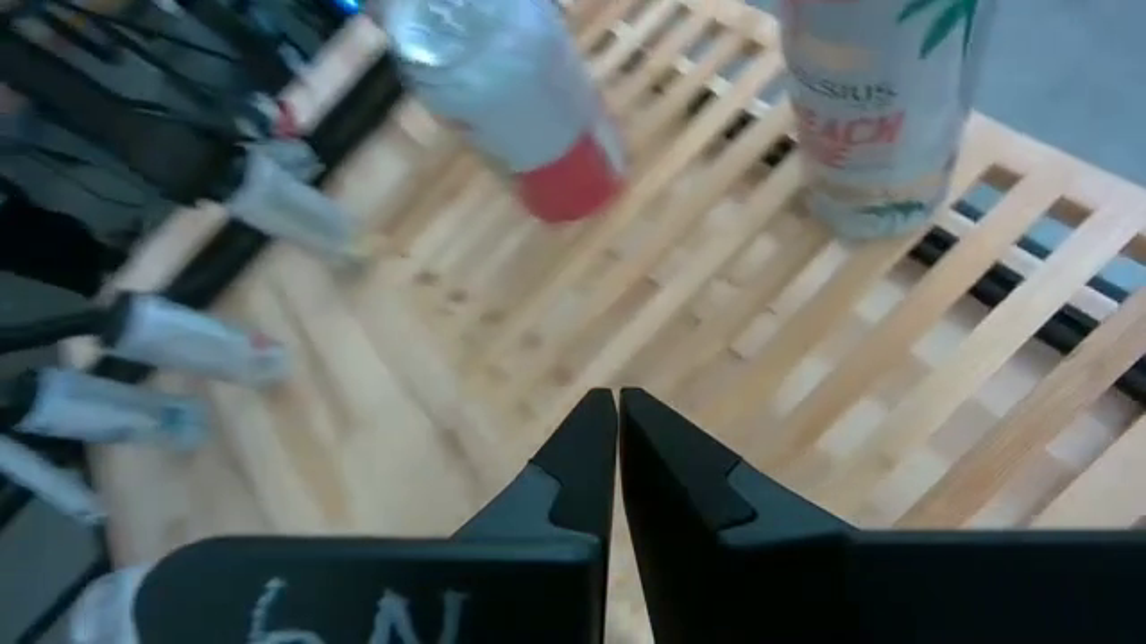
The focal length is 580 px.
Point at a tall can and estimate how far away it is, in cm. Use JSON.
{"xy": [495, 72], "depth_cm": 21.0}
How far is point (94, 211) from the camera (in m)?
2.069
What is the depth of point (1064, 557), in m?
0.035
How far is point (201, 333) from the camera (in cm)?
51.8
